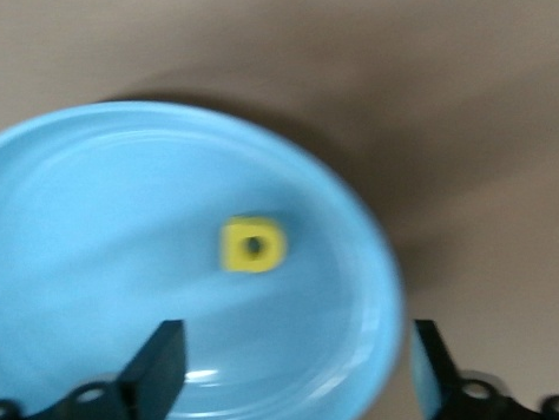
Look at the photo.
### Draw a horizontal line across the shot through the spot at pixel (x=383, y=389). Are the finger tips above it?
Yes.

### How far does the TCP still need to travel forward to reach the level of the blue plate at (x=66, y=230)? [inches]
Roughly 1.4in ahead of the tips.

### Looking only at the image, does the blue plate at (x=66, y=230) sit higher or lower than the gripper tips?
The blue plate at (x=66, y=230) is higher in the image.

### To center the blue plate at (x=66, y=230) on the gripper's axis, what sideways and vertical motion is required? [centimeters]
Shift 10.3cm to the left and 3.0cm up.

